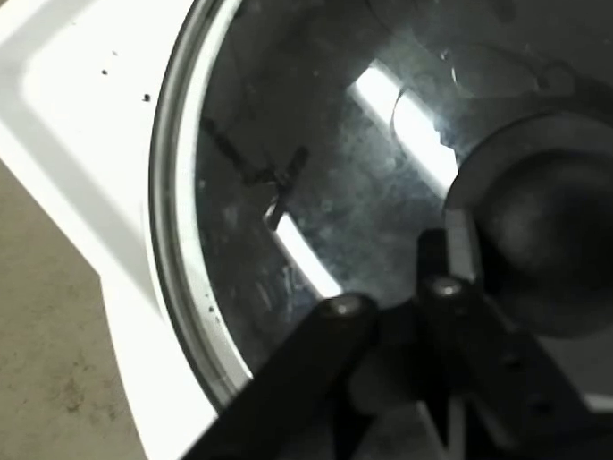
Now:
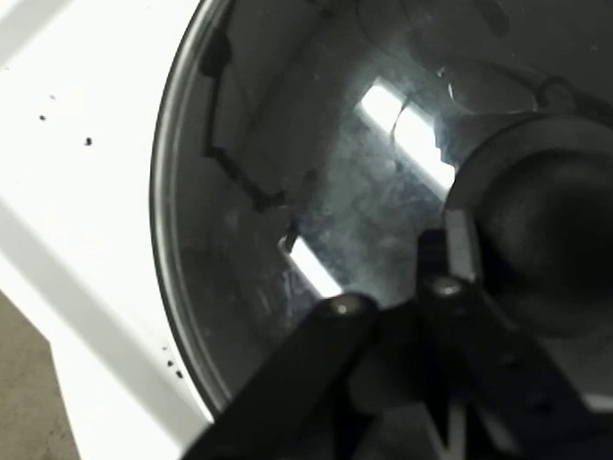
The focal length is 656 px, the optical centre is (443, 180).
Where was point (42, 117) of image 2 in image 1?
[104, 72]
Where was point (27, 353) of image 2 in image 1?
[55, 288]
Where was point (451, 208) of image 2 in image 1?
moved
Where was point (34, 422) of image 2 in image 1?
[59, 353]
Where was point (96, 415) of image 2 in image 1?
[140, 350]
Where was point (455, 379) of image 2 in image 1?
on the gripper
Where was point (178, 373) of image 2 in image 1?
[217, 318]
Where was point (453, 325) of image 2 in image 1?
on the gripper
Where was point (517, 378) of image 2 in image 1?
on the gripper
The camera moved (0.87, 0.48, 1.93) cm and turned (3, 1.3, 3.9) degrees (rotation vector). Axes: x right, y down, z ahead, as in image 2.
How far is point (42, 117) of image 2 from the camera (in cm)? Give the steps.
In image 1: (104, 72)
Lens distortion: small
With the camera's turn undone = (104, 72) rotated by (-3, -1.3, -3.9) degrees = (82, 130)
Parallax in x = 82 - 42 = 40 px
Pixels from centre = 82 - 443 = -361 px
Depth = (focal length · move right - pixels from centre · move ahead) / parallax = (656 · 0.87 - (-361) · 1.93) / 40 = (570.72 - (-696.73)) / 40 = 1267.45 / 40 = 31.7 cm
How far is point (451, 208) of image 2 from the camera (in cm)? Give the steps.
In image 1: it moved, so can't triangulate
Estimated depth ≈ 16.5 cm
